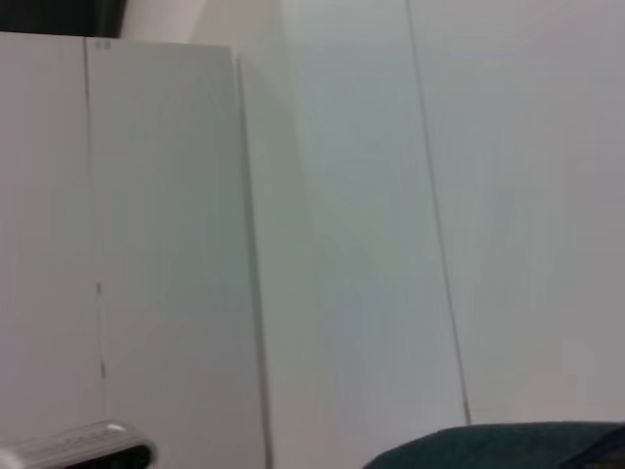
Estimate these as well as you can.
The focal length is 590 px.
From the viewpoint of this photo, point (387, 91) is 76.6 cm away.
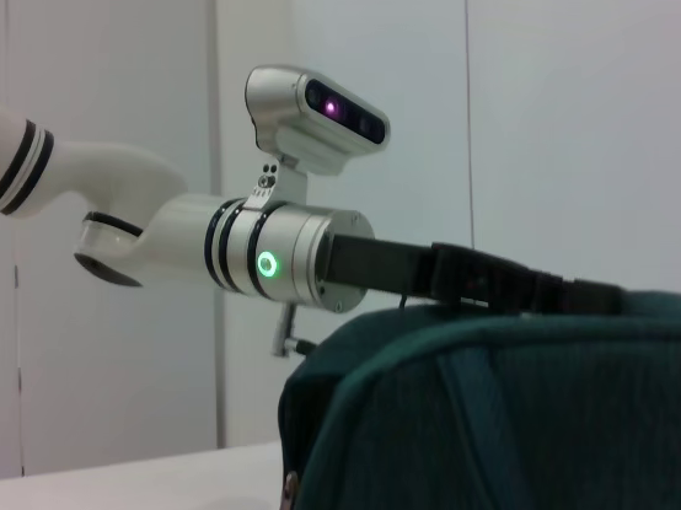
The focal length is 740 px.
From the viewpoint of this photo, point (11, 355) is 122.2 cm away.
